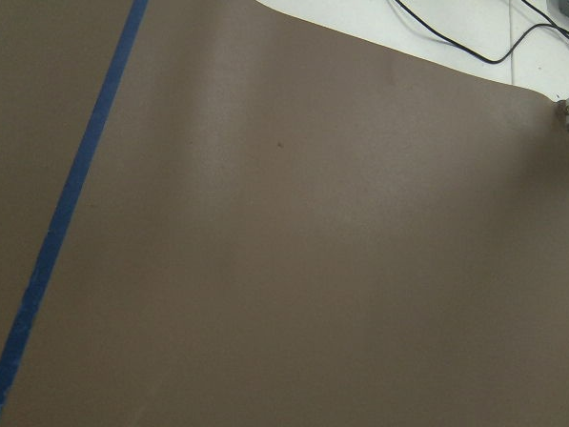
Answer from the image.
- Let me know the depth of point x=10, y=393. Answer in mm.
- Approximately 230 millimeters.
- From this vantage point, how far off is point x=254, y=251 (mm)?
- It's about 286 millimeters away.
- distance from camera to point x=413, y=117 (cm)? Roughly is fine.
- Around 35 centimeters.
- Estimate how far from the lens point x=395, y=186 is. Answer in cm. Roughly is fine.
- Roughly 33 centimeters.
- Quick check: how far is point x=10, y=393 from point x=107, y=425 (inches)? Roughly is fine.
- Estimated: 2 inches.
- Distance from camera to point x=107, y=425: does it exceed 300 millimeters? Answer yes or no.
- no
